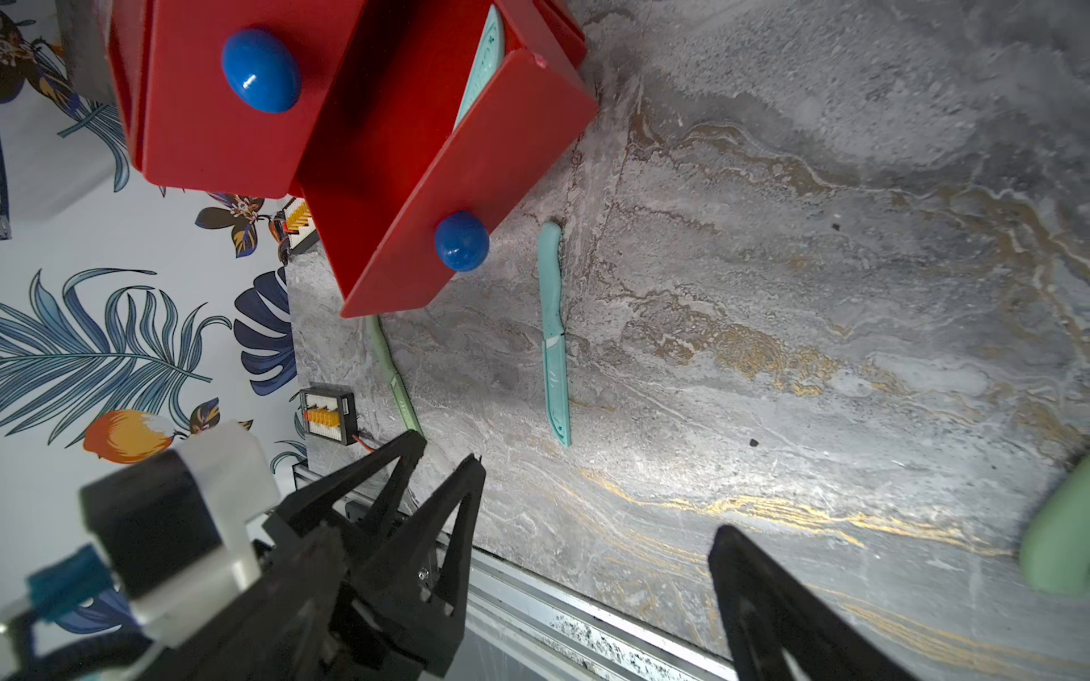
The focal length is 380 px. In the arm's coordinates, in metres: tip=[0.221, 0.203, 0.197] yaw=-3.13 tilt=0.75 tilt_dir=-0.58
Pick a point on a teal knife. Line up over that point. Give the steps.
Teal knife: at (554, 350)
Spot straight below the gripper: (711, 399)
Gap right in the image ≈ -0.119 m
Gap up in the image ≈ 0.021 m
Image right, in the arm's axes = (cos(yaw), sin(yaw)) = (cos(-3.13), sin(-3.13)) = (-1.000, -0.012)
Image up, in the arm's axes = (-sin(yaw), cos(yaw)) = (0.012, -1.000)
Move = gap right * image right + gap up * image up = -0.119 * (-1.000, -0.012) + 0.021 * (0.012, -1.000) = (0.119, -0.020) m
New position = tip + move = (0.221, 0.203) + (0.119, -0.020) = (0.340, 0.183) m
Length of the move = sqrt(0.119^2 + (-0.020)^2) = 0.121 m
Lined up before moving (within 0.02 m)? 0.121 >= 0.02, so no
